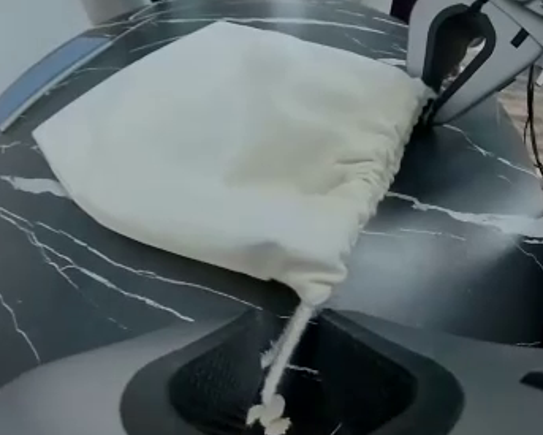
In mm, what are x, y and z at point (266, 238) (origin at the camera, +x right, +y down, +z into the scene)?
(-2, 10, 113)

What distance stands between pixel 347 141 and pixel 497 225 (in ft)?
0.41

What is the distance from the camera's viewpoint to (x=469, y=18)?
0.326ft

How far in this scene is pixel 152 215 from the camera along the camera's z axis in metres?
0.14

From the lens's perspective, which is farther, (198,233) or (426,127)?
(426,127)

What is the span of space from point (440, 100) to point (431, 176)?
0.198ft

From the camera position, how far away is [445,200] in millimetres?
138

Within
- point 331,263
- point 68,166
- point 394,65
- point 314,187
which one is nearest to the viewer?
point 331,263

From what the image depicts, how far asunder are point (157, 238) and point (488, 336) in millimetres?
195

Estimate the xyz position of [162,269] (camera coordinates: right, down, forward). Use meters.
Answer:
(-0.061, 0.030, 0.127)

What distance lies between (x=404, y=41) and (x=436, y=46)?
0.584 ft

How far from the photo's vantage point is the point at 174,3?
14.38 inches

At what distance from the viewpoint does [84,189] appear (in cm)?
14.8

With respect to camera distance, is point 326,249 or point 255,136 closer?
point 326,249

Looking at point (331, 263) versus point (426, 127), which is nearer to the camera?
point (331, 263)

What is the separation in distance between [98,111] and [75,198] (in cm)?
9.9

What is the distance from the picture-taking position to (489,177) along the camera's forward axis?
0.14 metres

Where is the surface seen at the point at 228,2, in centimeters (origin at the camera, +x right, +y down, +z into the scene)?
(-8.7, -39.9, 34.0)

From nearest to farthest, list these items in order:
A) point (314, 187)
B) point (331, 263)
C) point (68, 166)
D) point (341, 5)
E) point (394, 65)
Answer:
point (331, 263) → point (314, 187) → point (68, 166) → point (394, 65) → point (341, 5)

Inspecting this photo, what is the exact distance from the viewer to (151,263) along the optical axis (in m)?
0.13

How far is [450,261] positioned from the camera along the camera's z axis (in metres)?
0.12

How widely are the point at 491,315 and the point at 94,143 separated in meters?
0.31

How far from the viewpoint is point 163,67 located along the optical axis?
0.21 metres
